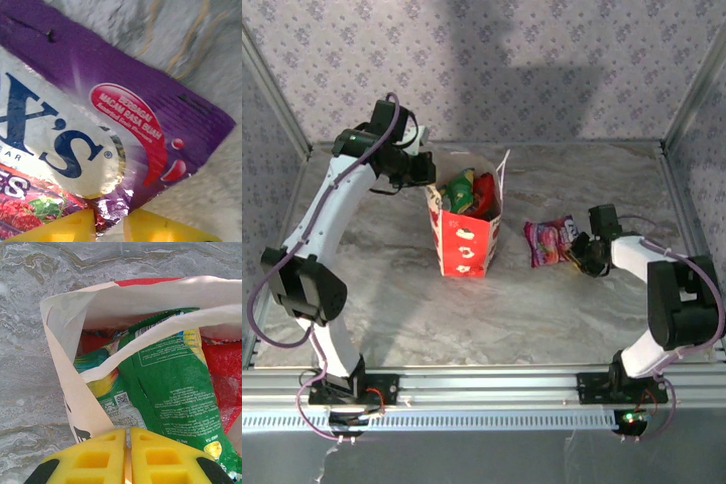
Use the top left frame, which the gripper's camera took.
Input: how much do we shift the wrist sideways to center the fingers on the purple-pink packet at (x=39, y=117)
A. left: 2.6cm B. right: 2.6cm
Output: A. left: 2.6cm
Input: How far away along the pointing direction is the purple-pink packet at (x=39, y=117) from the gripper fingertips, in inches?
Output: 0.3in
